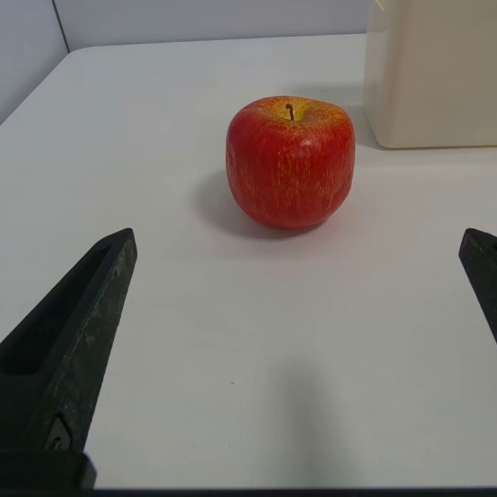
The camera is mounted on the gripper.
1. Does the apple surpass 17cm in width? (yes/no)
no
